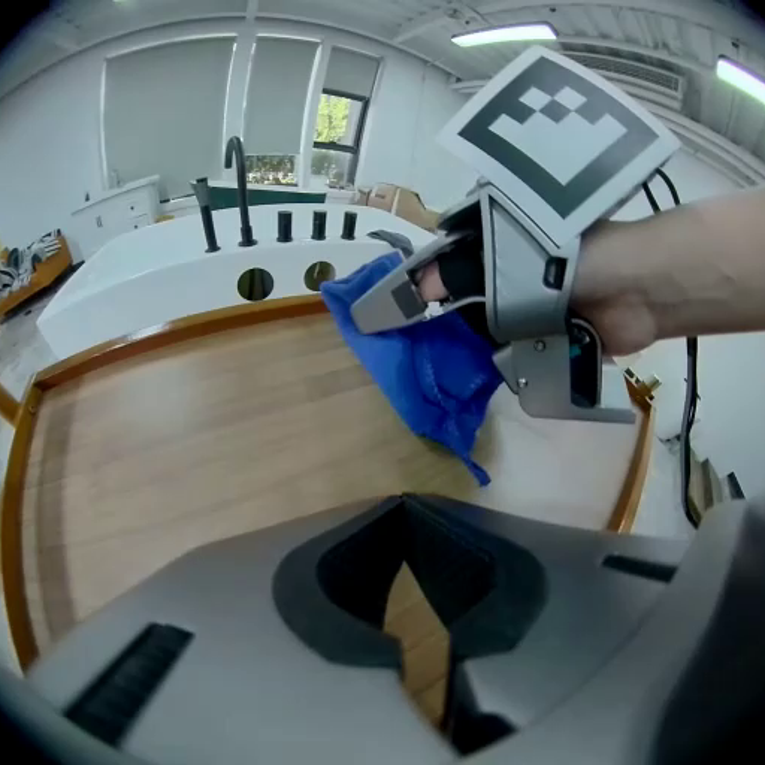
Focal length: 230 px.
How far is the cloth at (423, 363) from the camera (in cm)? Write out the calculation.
True size ≈ 7.0 cm
Endpoints: (388, 399), (465, 322)
Size in pixels = √((465 − 388)² + (399 − 322)²) = 109 px
Distance = focal length × true size ÷ size in pixels = 230 × 7.0 ÷ 109 = 14.8 cm
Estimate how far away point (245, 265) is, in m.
0.511
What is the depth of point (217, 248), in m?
0.450
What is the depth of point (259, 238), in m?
0.533
